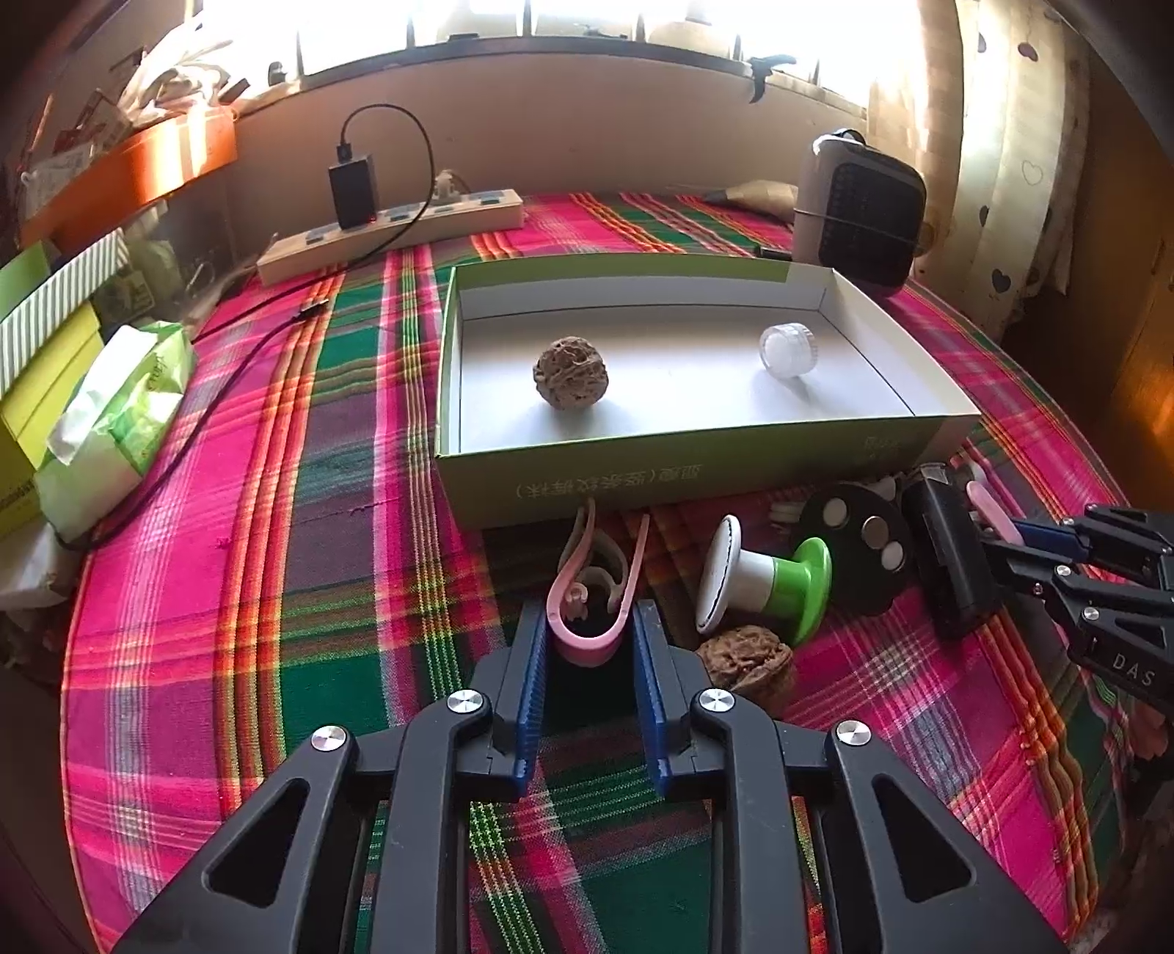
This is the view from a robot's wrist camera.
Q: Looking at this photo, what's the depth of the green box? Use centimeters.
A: 14.2 cm
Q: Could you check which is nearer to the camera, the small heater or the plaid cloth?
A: the plaid cloth
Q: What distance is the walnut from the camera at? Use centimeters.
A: 16.7 cm
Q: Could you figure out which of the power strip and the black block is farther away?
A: the power strip
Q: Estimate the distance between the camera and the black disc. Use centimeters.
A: 13.0 cm
